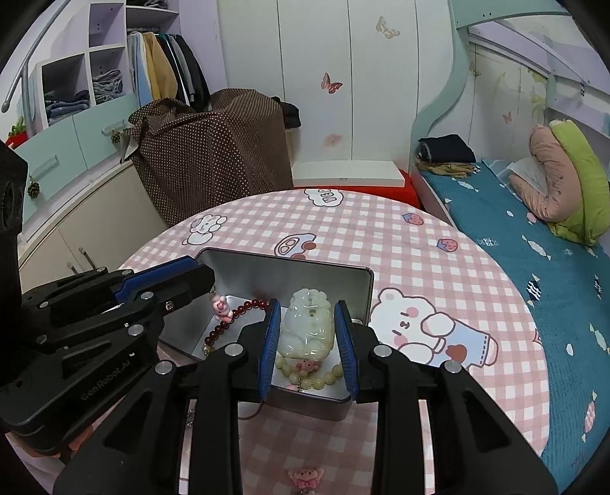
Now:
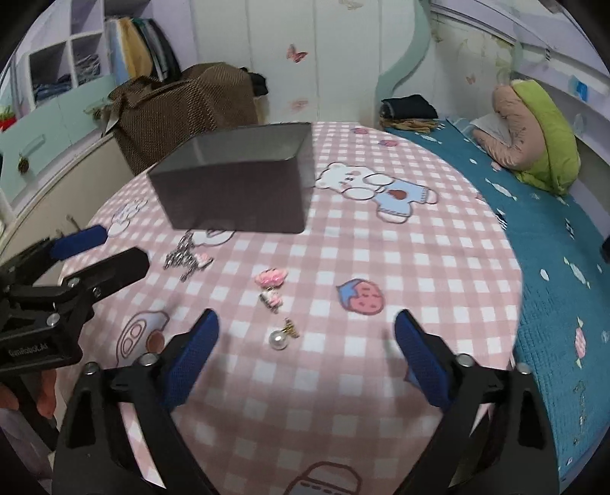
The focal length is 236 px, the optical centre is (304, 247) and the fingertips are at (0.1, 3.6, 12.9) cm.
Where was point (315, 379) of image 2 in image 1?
out of view
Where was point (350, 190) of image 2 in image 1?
[406, 348]
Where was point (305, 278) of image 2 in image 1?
[341, 478]
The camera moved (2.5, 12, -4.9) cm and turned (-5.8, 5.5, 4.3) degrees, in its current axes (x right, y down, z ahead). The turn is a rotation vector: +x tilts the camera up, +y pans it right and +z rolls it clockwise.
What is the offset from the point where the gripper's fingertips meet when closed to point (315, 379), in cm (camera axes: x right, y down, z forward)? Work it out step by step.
In image 1: out of view, so can't triangulate
Depth ~ 11.4 cm
Right of the camera ~ 0.6 cm
Down from the camera ~ 7.1 cm
From the fingertips = (right, down, depth) - fingertips = (0.6, 7.1, 11.4) - (0.1, 3.6, 12.9) = (0.5, 3.5, -1.5) cm
Would closing now pinch that exact spot? no
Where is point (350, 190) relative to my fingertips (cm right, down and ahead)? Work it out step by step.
In image 1: (406, 348)
Lens distortion: too large to triangulate
Depth ~ 23.6 cm
Right of the camera ~ 4.8 cm
Down from the camera ~ -5.9 cm
From the fingertips = (right, down, depth) - fingertips = (4.8, -5.9, 23.6) - (0.1, 3.6, 12.9) = (4.7, -9.5, 10.7) cm
Would closing now pinch that exact spot? no
